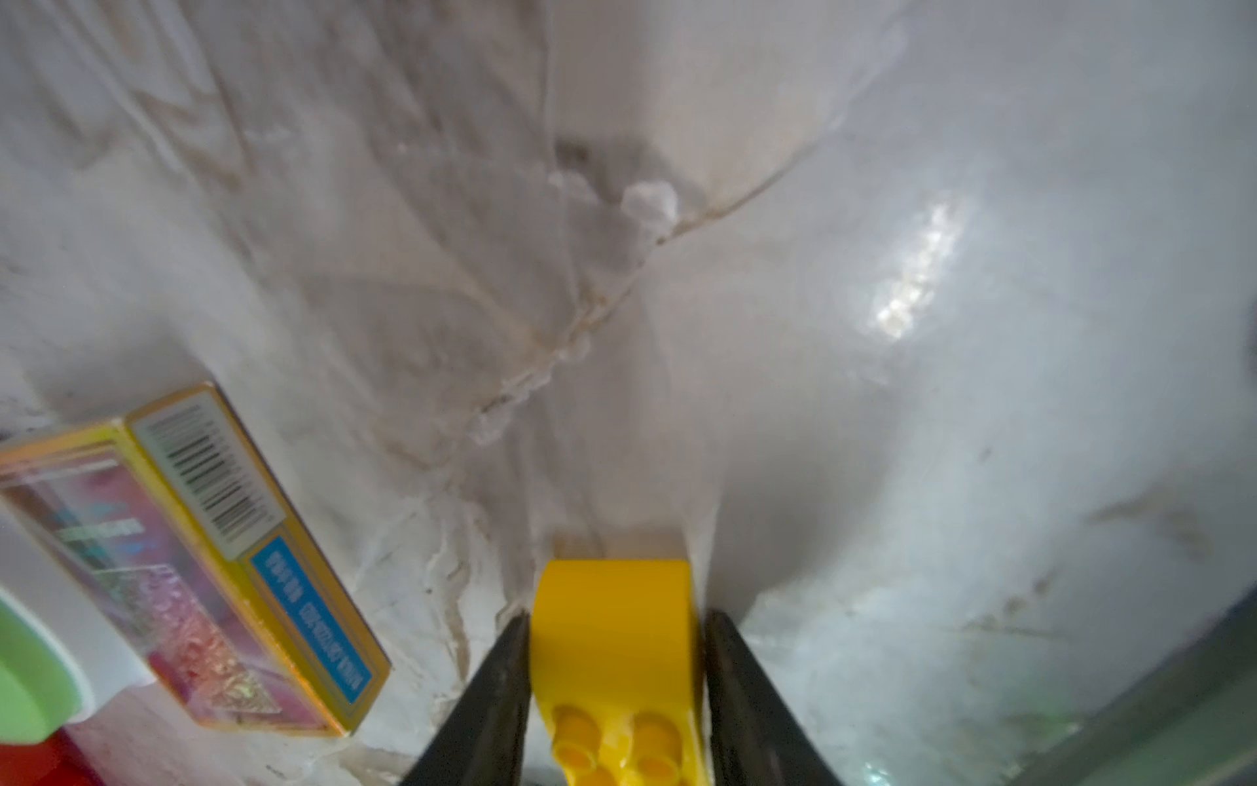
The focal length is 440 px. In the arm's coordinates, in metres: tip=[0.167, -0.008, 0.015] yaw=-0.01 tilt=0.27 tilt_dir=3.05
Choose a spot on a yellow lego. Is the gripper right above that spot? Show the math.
Yellow lego: pixel (613, 642)
Going straight down, the gripper lands at: (615, 641)
Offset right in the picture: about 0.002 m
Offset up in the picture: about 0.013 m
Picture right, in the arm's axes = (cos(yaw), sin(yaw)) = (cos(-0.01), sin(-0.01)) = (1.000, -0.010)
Picture up, in the arm's axes = (-sin(yaw), cos(yaw)) = (0.010, 1.000)
Move = offset right * picture right + offset up * picture up = 0.002 * (1.000, -0.010) + 0.013 * (0.010, 1.000) = (0.002, 0.013) m
Goal = tip + move = (0.167, -0.008) + (0.002, 0.013) = (0.169, 0.005) m
Length of the move = sqrt(0.002^2 + 0.013^2) = 0.013 m
Lined up (within 0.02 m)? 0.013 < 0.02, so yes
